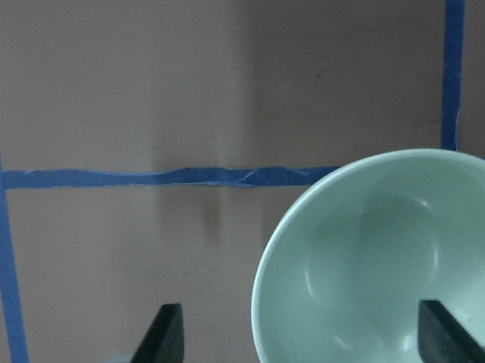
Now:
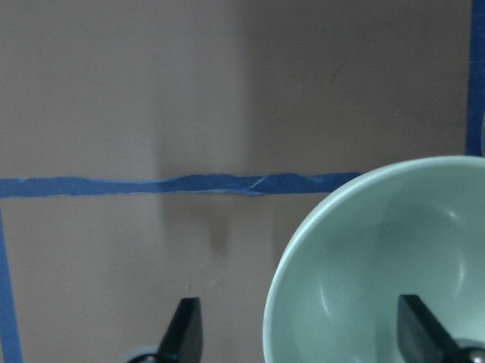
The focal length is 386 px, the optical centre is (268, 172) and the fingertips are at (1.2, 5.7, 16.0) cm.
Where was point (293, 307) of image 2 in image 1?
[280, 290]
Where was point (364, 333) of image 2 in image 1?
[348, 316]
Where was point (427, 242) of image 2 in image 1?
[406, 232]
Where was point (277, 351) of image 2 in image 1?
[265, 334]
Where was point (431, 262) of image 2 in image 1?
[409, 251]
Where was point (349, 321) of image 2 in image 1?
[334, 306]
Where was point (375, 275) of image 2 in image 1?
[358, 263]
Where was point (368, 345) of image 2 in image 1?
[353, 327]
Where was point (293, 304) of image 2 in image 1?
[280, 287]
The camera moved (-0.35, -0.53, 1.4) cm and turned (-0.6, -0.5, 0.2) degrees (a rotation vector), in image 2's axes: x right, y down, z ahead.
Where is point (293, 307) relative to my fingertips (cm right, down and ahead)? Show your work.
Same point in image 1: (280, 290)
Lens distortion: small
Without the rotation = (280, 290) rotated by (0.6, 0.5, -0.2) degrees = (284, 286)
Shift in y = 286 − 307 = -21 px
Pixels from centre = 286 − 172 = 114 px
Depth = (focal length × move down − pixels from centre × move ahead) ÷ shift = (386 × (-0.53) − 114 × 1.4) ÷ (-21) = (-204.58 − 159.6) ÷ (-21) = -364.18 ÷ (-21) = 17.3 cm
Right of the camera = (x − centre x) × depth ÷ focal length = (293 − 268) × 17.3 ÷ 386 = 1.1 cm
Down from the camera = (y − centre y) × depth ÷ focal length = (307 − 172) × 17.3 ÷ 386 = 6.1 cm
From the fingertips = (right, down, depth) − fingertips = (1.1, 6.1, 17.3) − (1.2, 5.7, 16.0) = (-0.1, 0.4, 1.3) cm
Between the fingers? maybe
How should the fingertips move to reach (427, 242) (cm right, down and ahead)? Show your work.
Same point in image 1: (406, 232)
Lens distortion: small
Without the rotation = (406, 232) rotated by (0.6, 0.5, -0.2) degrees = (410, 228)
Shift in x = 410 − 427 = -17 px
Pixels from centre = 410 − 268 = 142 px
Depth = (focal length × move right − pixels from centre × move ahead) ÷ shift = (386 × (-0.35) − 142 × 1.4) ÷ (-17) = (-135.1 − 198.8) ÷ (-17) = -333.9 ÷ (-17) = 19.6 cm
Right of the camera = (x − centre x) × depth ÷ focal length = (427 − 268) × 19.6 ÷ 386 = 8.1 cm
Down from the camera = (y − centre y) × depth ÷ focal length = (242 − 172) × 19.6 ÷ 386 = 3.6 cm
From the fingertips = (right, down, depth) − fingertips = (8.1, 3.6, 19.6) − (1.2, 5.7, 16.0) = (6.9, -2.1, 3.6) cm
Between the fingers? no
